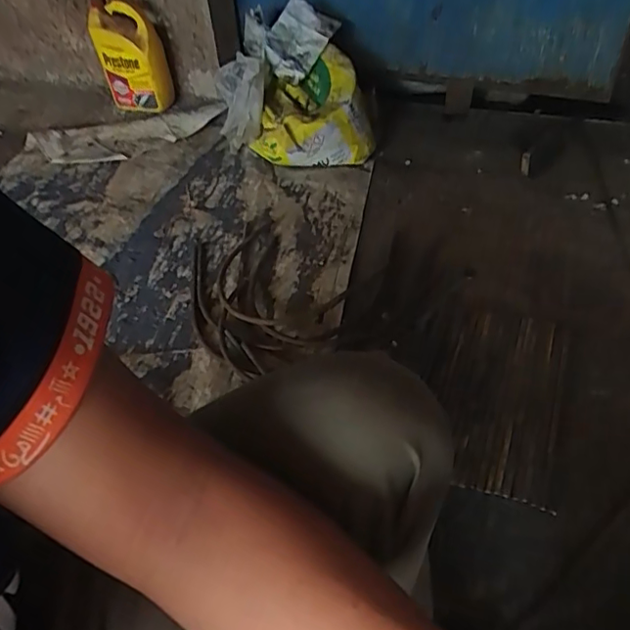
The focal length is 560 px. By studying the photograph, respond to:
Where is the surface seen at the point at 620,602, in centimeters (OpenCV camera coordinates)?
(35.2, 33.0, 64.4)

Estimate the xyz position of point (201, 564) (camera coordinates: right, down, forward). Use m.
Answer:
(-0.054, 0.118, 0.265)

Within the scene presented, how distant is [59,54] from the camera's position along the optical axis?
1972 millimetres

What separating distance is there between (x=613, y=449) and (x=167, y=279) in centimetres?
88.3

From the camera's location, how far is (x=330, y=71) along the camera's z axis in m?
1.587

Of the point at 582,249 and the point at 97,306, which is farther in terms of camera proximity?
the point at 582,249

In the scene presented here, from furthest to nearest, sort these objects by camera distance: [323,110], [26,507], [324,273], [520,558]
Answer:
[323,110] → [324,273] → [520,558] → [26,507]

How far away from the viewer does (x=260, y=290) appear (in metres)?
1.151

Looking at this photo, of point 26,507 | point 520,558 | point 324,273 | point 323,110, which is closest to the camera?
point 26,507

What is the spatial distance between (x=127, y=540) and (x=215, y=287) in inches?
35.96

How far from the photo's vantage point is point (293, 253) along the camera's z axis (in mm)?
1196

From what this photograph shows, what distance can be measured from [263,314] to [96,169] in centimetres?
74.1

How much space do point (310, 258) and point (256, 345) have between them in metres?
0.271

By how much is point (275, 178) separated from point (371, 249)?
428 millimetres

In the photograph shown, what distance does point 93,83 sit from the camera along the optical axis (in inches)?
76.65

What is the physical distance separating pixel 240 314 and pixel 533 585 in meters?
0.646

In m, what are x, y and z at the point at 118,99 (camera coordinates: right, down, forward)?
(-0.621, -0.682, 1.772)

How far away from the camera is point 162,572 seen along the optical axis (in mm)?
268

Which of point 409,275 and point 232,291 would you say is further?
point 232,291

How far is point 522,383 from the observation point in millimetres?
889

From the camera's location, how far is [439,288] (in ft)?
3.355

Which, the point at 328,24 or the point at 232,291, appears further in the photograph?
the point at 328,24

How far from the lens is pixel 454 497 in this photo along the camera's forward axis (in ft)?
2.550
